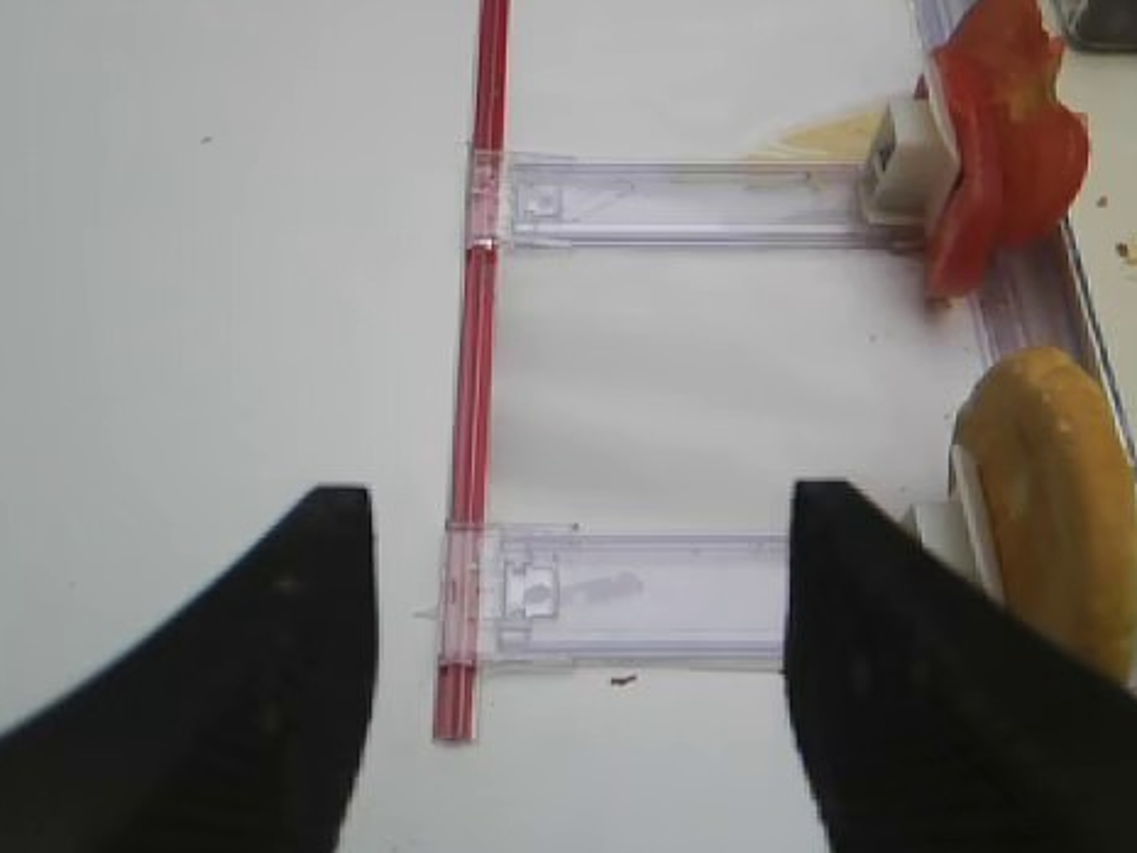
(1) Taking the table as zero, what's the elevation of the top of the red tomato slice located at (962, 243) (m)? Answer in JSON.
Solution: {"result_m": 0.053}
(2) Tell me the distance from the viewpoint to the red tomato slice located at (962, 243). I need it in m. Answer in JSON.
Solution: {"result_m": 0.348}
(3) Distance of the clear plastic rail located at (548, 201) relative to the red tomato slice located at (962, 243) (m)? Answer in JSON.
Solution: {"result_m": 0.136}
